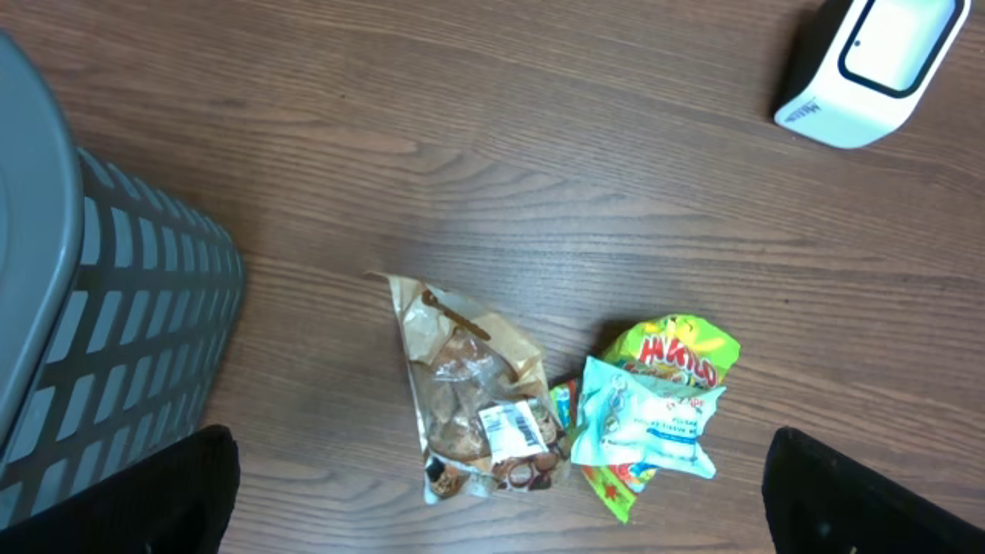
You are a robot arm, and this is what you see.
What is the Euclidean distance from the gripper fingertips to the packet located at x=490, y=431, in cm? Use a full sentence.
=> Right now, the packet located at x=490, y=431 is 30.8 centimeters from the gripper tips.
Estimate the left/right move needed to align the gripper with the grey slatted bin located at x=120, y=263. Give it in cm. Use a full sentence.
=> Relative to the jaws, the side-to-side position of the grey slatted bin is 15.9 centimeters left.
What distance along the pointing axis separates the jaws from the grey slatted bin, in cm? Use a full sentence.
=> The approach depth from the fingertips to the grey slatted bin is about 12.0 centimeters.
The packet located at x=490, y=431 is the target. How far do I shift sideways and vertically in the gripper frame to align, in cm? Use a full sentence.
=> To line the gripper up with the packet located at x=490, y=431 in its own frame, it should move 0.4 centimeters left and 20.7 centimeters down.
